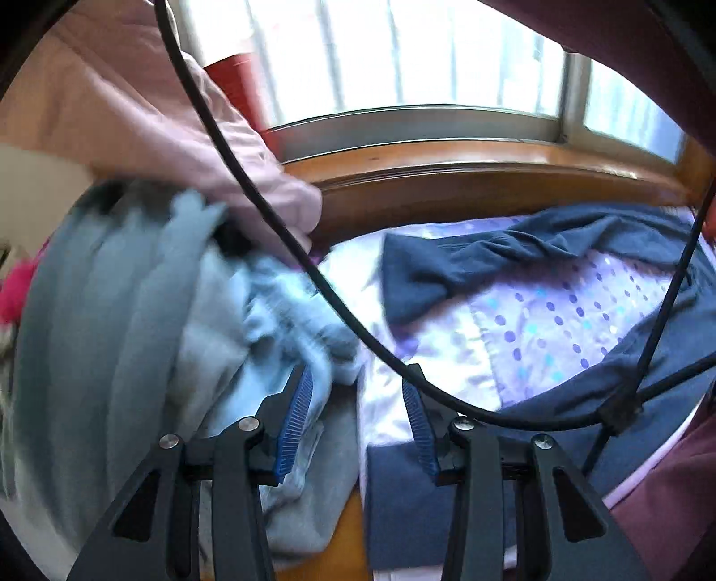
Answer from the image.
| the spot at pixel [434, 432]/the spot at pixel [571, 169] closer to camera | the spot at pixel [434, 432] |
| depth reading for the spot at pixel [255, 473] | 2.4 in |
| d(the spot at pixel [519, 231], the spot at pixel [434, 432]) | 11.8 in |
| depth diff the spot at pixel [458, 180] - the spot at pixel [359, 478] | 4.9 in |
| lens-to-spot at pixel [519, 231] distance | 11.3 in |
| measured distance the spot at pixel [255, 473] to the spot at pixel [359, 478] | 6.5 in |
